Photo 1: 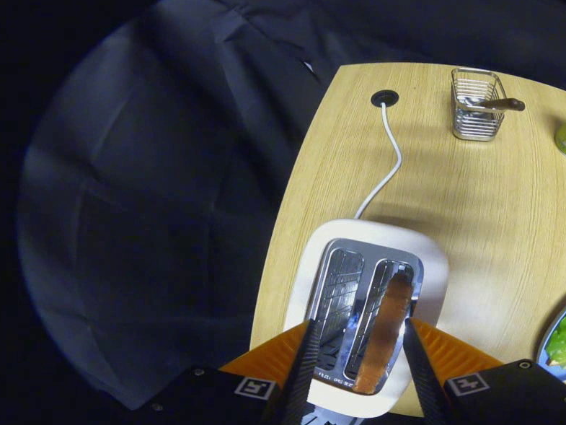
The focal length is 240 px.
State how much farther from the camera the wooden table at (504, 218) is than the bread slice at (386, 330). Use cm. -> Close to 10.9 cm.
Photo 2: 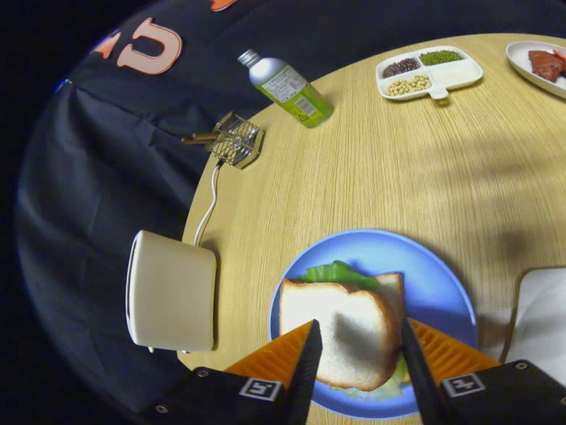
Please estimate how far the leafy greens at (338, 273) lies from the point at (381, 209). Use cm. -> ~9.0 cm
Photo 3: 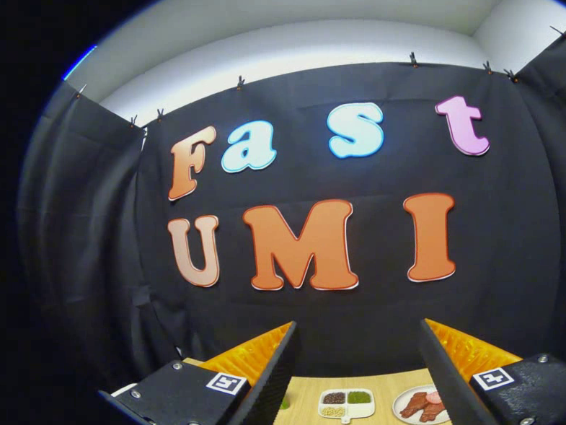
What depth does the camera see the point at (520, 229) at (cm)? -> Roughly 46.3 cm from the viewpoint.
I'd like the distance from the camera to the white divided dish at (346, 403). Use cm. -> Roughly 42.5 cm.
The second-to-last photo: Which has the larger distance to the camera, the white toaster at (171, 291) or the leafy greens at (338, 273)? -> That's the white toaster.
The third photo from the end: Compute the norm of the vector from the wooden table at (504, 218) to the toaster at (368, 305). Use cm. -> My estimate is 25.7 cm.
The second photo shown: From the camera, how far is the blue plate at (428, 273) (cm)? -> It's roughly 14.7 cm from the lens.
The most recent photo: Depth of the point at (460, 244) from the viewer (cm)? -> Roughly 55.0 cm from the viewpoint.
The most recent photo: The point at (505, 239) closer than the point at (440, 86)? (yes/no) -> yes
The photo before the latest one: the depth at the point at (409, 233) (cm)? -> It's 19.1 cm away.
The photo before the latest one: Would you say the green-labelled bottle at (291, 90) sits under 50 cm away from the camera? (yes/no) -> yes
